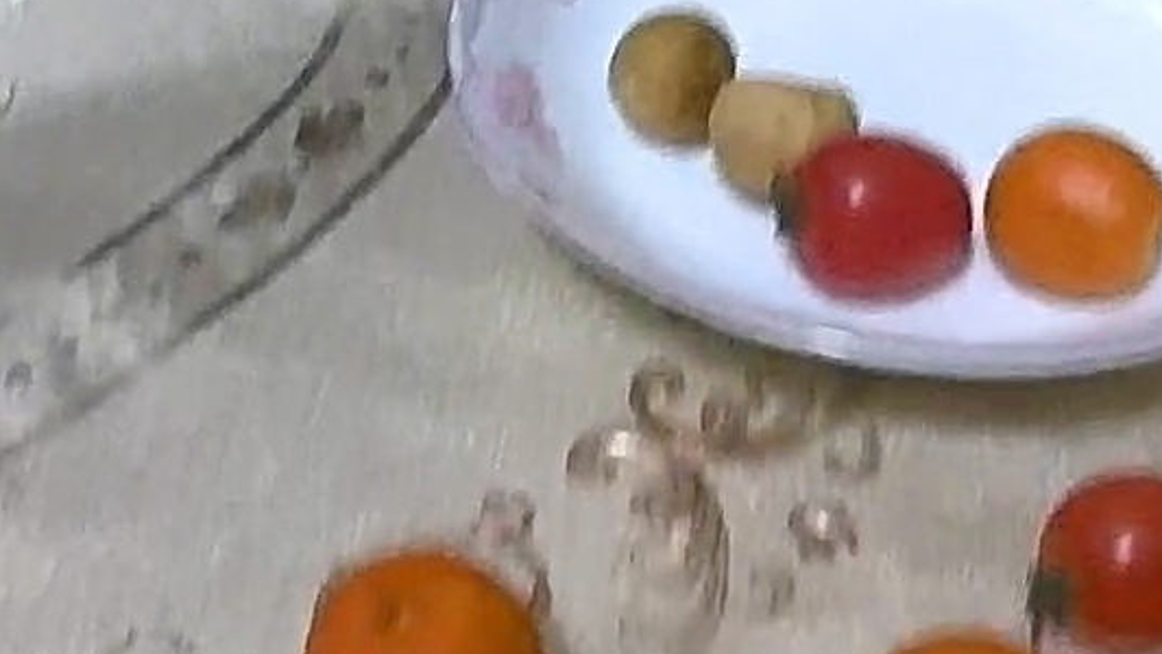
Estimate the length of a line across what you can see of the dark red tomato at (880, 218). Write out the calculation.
Actual span ~ 3.5 cm
Endpoints: (779, 218), (973, 218)
Span in pixels = 973 - 779 = 194 px
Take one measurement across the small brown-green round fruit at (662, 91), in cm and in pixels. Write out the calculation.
Actual span ~ 2.5 cm
Endpoints: (643, 136), (695, 14)
Span in pixels = sqrt((695 - 643)**2 + (136 - 14)**2) = 133 px
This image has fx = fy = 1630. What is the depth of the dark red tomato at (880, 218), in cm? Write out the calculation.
Distance from the camera = focal length * actual span / span in pixels = 1630 * 3.5 / 194 = 29.4 cm
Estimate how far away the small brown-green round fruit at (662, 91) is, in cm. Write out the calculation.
Distance from the camera = focal length * actual span / span in pixels = 1630 * 2.5 / 133 = 30.6 cm
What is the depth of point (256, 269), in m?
0.303
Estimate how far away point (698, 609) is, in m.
0.258
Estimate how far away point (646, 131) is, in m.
0.313
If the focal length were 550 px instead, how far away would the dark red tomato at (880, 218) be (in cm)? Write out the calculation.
Distance from the camera = focal length * actual span / span in pixels = 550 * 3.5 / 194 = 9.9 cm
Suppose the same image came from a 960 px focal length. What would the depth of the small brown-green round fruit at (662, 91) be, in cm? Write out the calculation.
Distance from the camera = focal length * actual span / span in pixels = 960 * 2.5 / 133 = 18.0 cm
